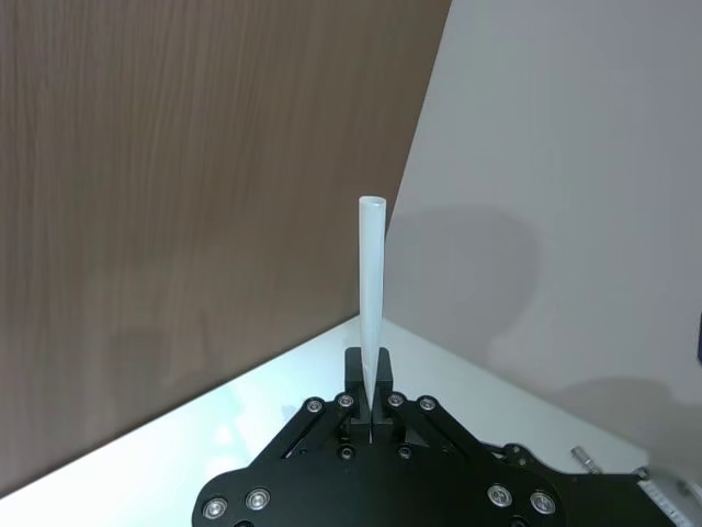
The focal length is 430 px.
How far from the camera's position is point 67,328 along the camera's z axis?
352mm

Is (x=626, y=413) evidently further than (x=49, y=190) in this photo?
Yes

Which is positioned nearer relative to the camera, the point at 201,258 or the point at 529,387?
the point at 201,258

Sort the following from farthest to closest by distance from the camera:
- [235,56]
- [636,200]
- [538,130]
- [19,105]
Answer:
1. [538,130]
2. [636,200]
3. [235,56]
4. [19,105]

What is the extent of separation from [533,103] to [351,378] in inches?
22.30

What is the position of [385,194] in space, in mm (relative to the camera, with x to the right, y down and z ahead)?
(60, -121, 738)

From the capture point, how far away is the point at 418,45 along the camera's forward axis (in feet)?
1.974

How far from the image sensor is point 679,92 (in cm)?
50.1

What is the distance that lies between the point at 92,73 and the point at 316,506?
30.2cm

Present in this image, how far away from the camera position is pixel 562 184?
605mm

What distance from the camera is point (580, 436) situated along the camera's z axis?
679mm

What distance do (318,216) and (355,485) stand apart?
0.494m

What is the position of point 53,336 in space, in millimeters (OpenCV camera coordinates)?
(-239, 57, 344)

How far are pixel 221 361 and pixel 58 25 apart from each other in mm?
403

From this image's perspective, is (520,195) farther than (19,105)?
Yes

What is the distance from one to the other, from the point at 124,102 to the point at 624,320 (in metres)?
0.647

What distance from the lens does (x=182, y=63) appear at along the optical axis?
0.331m

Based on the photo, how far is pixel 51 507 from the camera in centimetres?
35.3

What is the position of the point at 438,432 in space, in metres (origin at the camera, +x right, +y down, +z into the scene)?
(0.030, 0.058, 0.149)

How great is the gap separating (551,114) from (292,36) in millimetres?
375

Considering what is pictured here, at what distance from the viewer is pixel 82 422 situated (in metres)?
0.408

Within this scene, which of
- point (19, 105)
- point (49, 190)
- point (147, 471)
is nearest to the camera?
point (19, 105)

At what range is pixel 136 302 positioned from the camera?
0.400 metres
